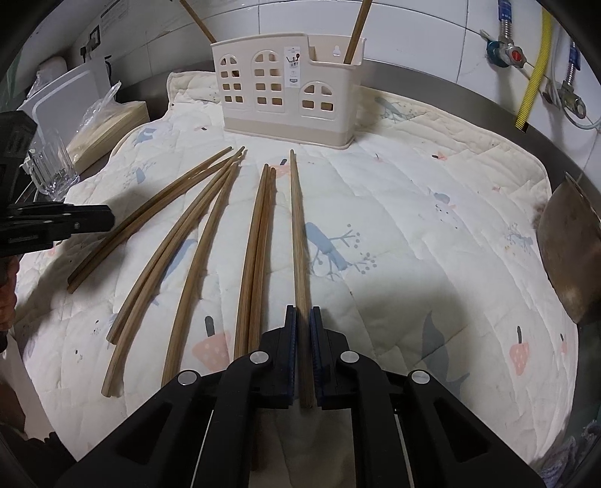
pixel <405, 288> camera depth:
5.6 in
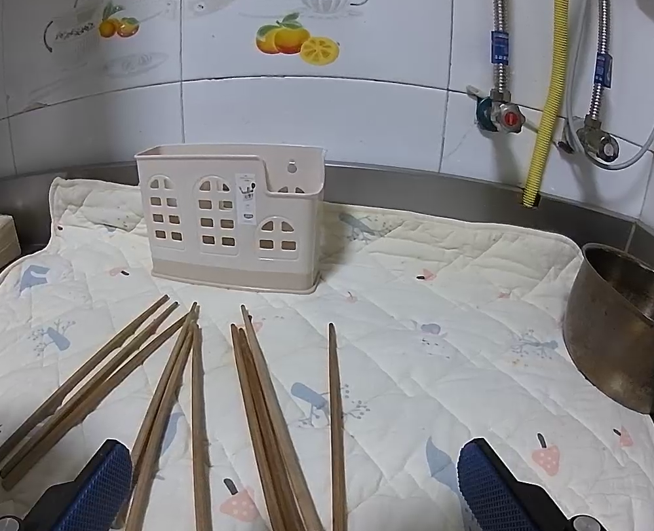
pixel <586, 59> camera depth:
14.9 in
